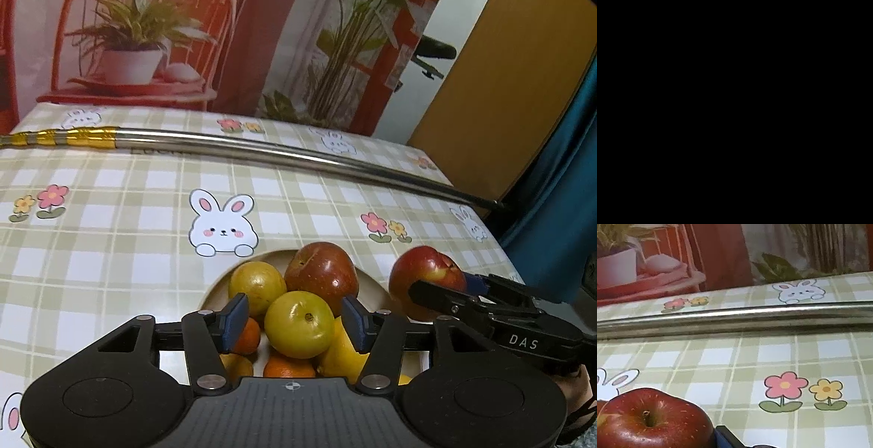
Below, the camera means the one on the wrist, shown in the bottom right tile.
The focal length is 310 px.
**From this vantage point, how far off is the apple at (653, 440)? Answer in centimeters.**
11.3

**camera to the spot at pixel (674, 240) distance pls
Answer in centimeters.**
69.0

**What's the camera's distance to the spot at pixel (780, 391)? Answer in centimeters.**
28.5

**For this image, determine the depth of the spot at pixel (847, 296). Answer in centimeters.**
42.2

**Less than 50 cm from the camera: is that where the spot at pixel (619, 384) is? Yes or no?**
Yes.

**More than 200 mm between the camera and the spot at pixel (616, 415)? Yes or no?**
No.

